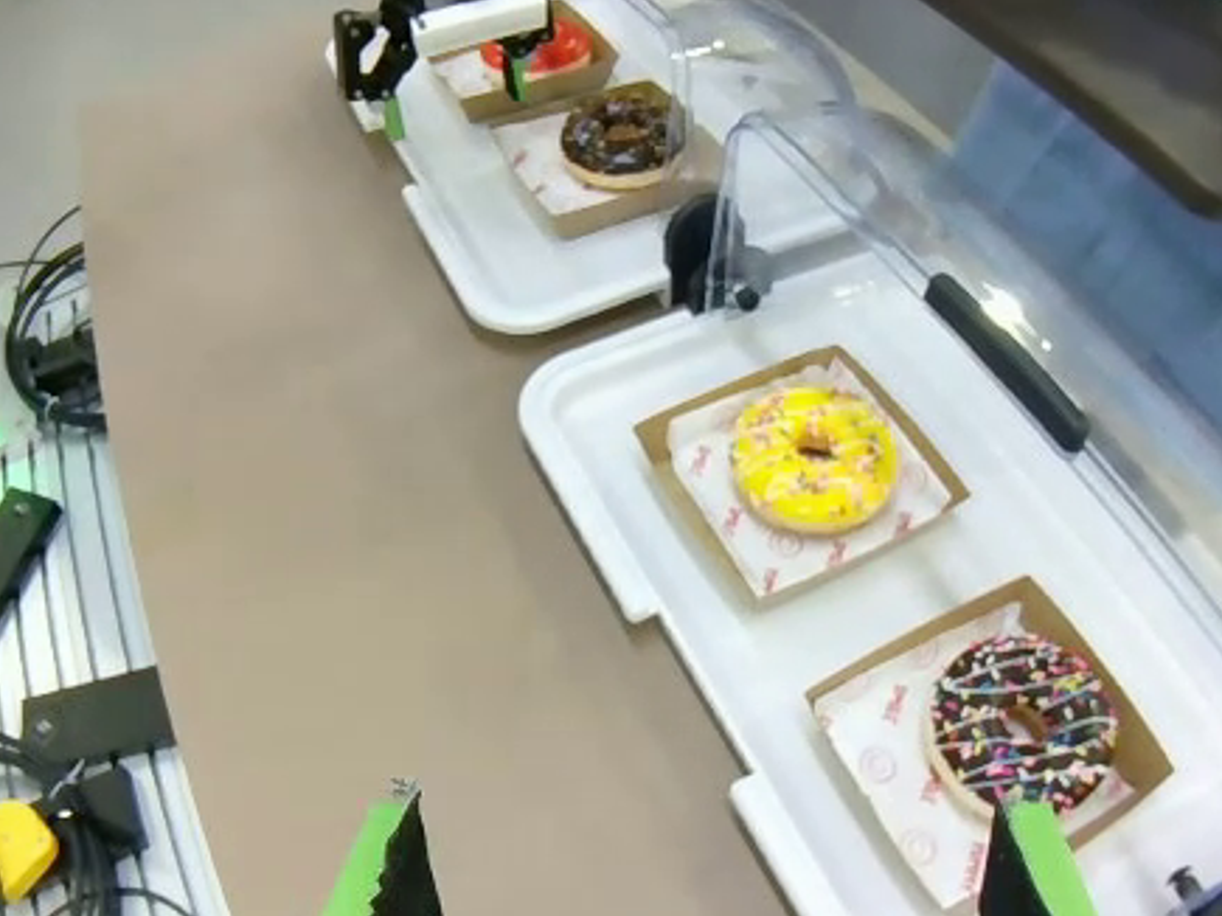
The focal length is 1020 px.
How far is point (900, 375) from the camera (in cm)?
61.6
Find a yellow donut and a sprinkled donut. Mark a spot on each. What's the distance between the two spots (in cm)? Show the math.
Yellow donut: at (813, 456), depth ≈ 55.1 cm
Sprinkled donut: at (1021, 709), depth ≈ 45.4 cm
Gap in the image plane ≈ 15.1 cm
Depth gap = 55.1 - 45.4 = 9.7 cm
Straight-line distance = √(gap in the image plane² + depth gap²) = √(15.1² + 9.7²) = 17.9 cm
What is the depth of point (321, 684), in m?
0.512
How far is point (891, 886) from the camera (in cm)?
44.3
